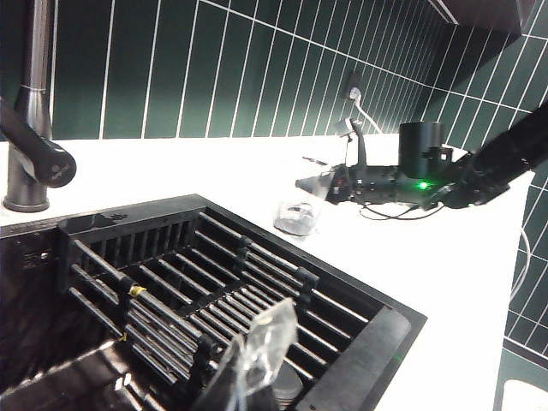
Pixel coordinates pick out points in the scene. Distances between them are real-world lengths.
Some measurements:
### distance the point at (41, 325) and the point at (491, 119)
191.9 centimetres

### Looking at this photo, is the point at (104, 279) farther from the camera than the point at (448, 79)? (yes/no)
no

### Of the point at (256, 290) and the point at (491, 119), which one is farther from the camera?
the point at (491, 119)

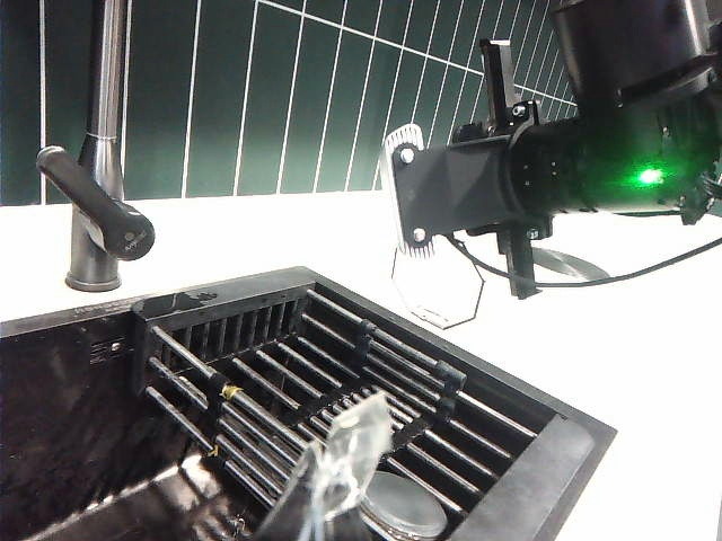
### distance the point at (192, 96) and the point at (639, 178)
49.7 centimetres

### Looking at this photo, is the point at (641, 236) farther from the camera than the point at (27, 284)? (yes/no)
yes

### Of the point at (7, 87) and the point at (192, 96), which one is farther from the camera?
the point at (192, 96)

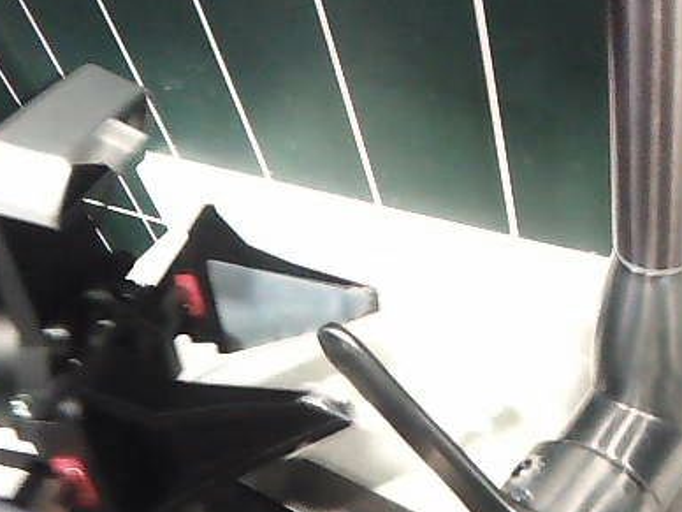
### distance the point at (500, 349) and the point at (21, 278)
22.8 centimetres

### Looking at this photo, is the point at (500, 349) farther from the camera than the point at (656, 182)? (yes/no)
yes

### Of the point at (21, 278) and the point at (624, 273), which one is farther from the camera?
the point at (21, 278)

